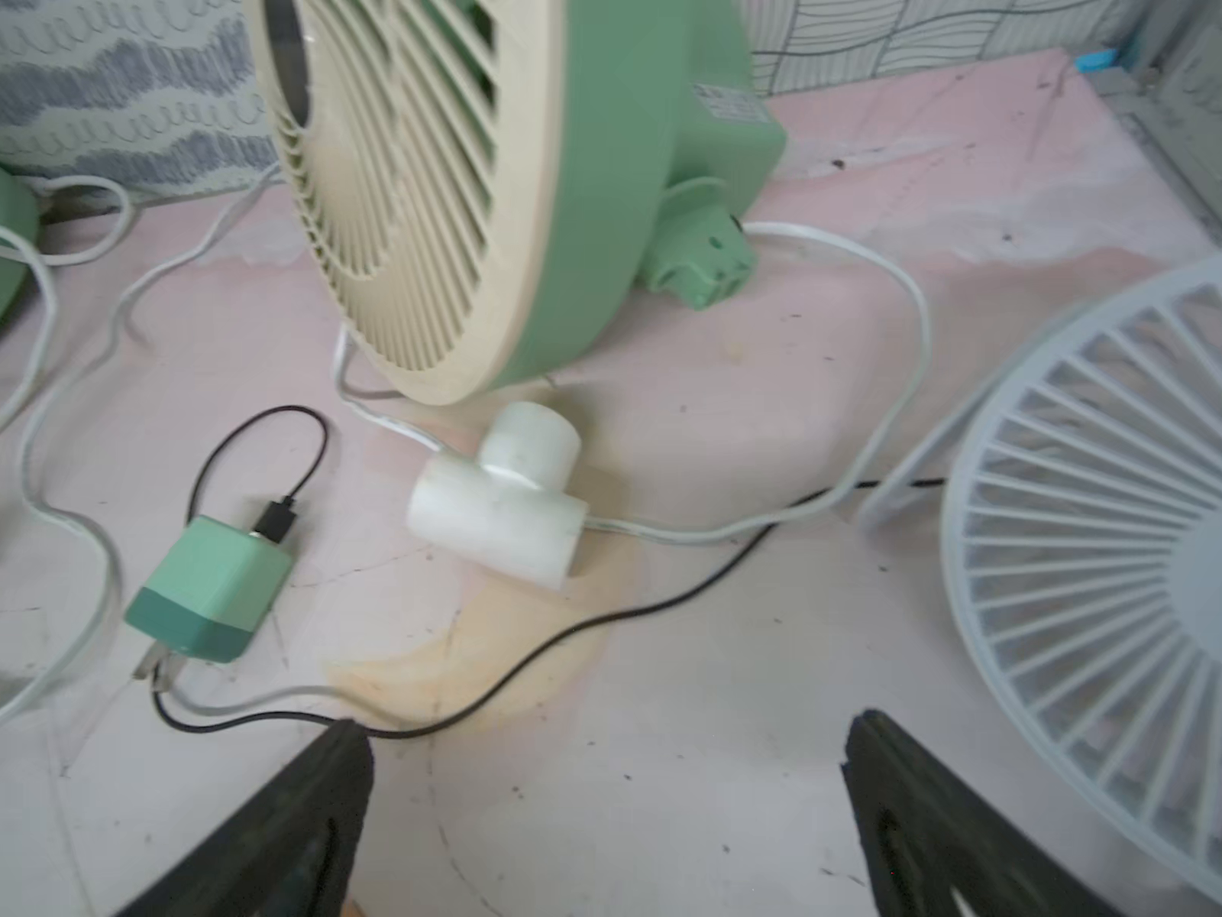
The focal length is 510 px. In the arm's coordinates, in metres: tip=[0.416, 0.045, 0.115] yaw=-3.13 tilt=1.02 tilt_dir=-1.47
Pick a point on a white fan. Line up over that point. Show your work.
White fan: pixel (1184, 571)
Going straight down, the gripper lands at: (644, 766)
Gap right in the picture ~ 0.129 m
Gap up in the picture ~ 0.033 m
Picture right, in the arm's axes = (cos(yaw), sin(yaw)) = (cos(-3.13), sin(-3.13)) = (-1.000, -0.012)
Picture up, in the arm's axes = (-sin(yaw), cos(yaw)) = (0.012, -1.000)
Move = gap right * picture right + gap up * picture up = 0.129 * (-1.000, -0.012) + 0.033 * (0.012, -1.000) = (-0.129, -0.035) m
New position = tip + move = (0.416, 0.045) + (-0.129, -0.035) = (0.287, 0.010) m
Length of the move = sqrt((-0.129)**2 + (-0.035)**2) = 0.134 m
Lined up before the move (within 0.02 m)? 0.134 >= 0.02, so no
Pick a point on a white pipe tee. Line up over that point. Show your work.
White pipe tee: pixel (502, 491)
Going straight down, the gripper lands at: (644, 766)
Gap right in the picture ~ -0.044 m
Gap up in the picture ~ 0.079 m
Picture right, in the arm's axes = (cos(yaw), sin(yaw)) = (cos(-3.13), sin(-3.13)) = (-1.000, -0.012)
Picture up, in the arm's axes = (-sin(yaw), cos(yaw)) = (0.012, -1.000)
Move = gap right * picture right + gap up * picture up = -0.044 * (-1.000, -0.012) + 0.079 * (0.012, -1.000) = (0.045, -0.078) m
New position = tip + move = (0.416, 0.045) + (0.045, -0.078) = (0.461, -0.033) m
Length of the move = sqrt(0.045**2 + (-0.078)**2) = 0.090 m
Lined up before the move (within 0.02 m)? 0.090 >= 0.02, so no
